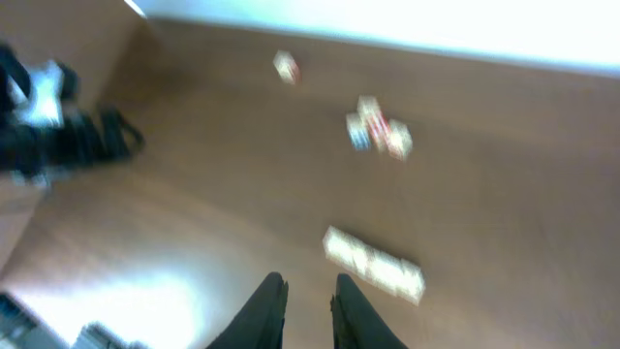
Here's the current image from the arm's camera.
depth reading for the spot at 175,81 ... 77.2 centimetres
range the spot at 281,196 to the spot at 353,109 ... 21.1 centimetres
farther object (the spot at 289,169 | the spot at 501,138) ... the spot at 289,169
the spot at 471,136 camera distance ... 50.7 centimetres
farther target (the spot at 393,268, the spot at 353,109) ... the spot at 353,109
